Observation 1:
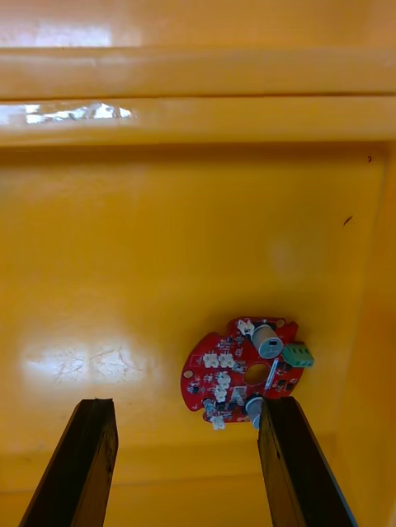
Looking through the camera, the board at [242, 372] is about 8.5in away.
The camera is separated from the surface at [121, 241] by 7.6in.
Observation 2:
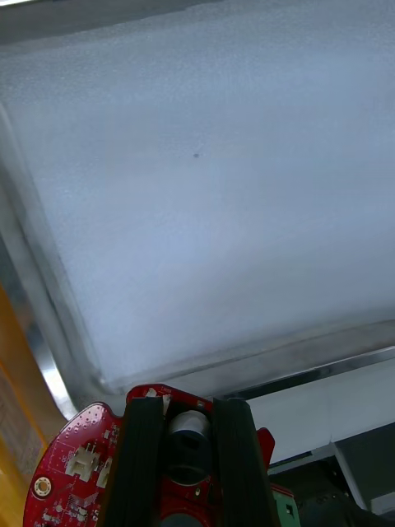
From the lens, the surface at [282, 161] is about 8.0in away.
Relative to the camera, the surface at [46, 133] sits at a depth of 7.0in.
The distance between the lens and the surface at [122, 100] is 7.0in.
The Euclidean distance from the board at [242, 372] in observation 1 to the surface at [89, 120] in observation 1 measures 7.0in.
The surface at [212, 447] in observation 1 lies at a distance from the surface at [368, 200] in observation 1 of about 8.5in.
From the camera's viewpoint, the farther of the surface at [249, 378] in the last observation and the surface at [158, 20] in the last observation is the surface at [249, 378] in the last observation.
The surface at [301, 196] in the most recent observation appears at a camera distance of 8.4in.
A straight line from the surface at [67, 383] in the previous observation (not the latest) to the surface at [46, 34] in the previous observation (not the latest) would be 8.3in long.
